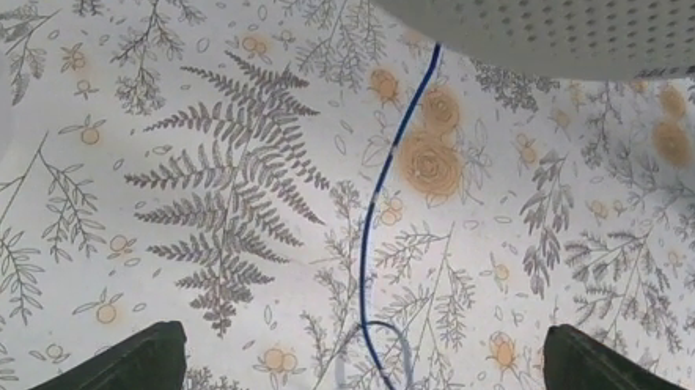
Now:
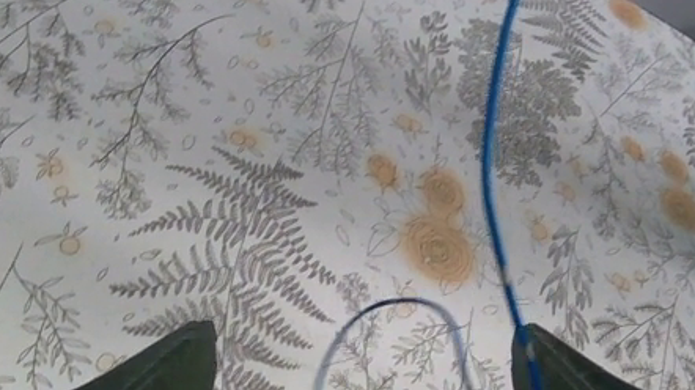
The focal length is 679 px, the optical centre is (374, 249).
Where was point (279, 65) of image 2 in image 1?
out of view
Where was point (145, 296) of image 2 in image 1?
[156, 187]
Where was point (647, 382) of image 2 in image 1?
[607, 303]
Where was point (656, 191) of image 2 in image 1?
[650, 124]
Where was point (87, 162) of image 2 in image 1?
[107, 58]
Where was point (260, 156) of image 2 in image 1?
[269, 63]
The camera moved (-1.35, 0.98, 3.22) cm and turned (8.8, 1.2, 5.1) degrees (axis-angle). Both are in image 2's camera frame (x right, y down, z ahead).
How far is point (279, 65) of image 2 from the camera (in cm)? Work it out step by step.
Match in image 1: out of view, so can't triangulate
Depth ≈ 40.0 cm
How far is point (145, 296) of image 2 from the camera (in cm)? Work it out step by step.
Match in image 1: (156, 187)
Lens distortion: small
Corrected for the turn = (156, 187) rotated by (-8.8, -1.2, -5.1) degrees = (140, 312)
Parallax in y = 312 − 296 = 16 px
Pixels from centre = 312 − 249 = 63 px
Depth = (focal length × move down − pixels from centre × move ahead) / parallax = (679 × 0.98 − 63 × 3.22) / 16 = (665.42 − 202.86) / 16 = 462.56 / 16 = 28.9 cm
